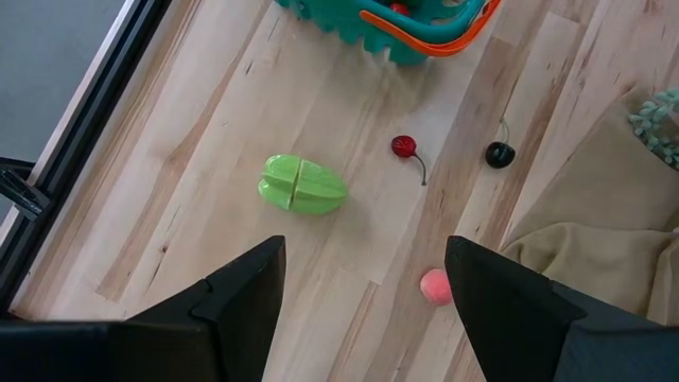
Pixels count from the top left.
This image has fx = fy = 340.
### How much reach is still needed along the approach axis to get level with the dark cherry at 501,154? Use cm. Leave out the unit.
21.6

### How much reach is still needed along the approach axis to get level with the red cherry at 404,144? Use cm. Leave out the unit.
22.5

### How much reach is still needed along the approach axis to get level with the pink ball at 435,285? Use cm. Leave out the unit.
16.1

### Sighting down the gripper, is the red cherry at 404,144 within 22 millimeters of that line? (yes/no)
no

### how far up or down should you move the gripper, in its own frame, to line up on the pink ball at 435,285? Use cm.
down by 12.4

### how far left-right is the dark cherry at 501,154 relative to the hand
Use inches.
right by 5.4

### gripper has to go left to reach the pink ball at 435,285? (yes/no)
no

